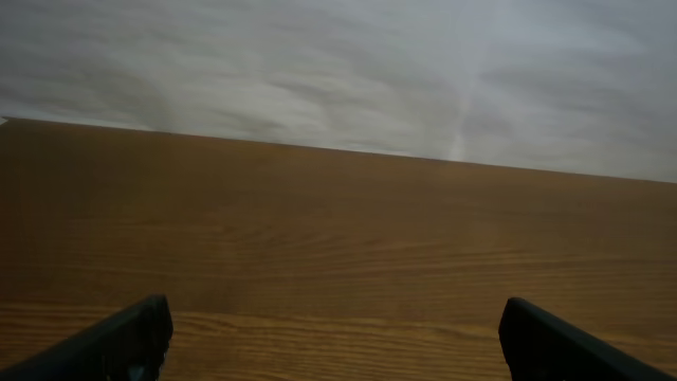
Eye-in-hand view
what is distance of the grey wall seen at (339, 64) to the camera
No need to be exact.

~22 inches.

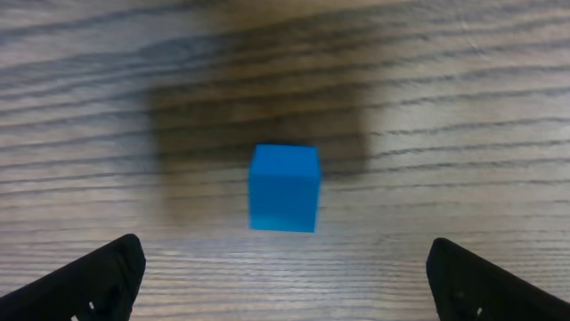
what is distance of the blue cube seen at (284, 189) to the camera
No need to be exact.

~4 inches.

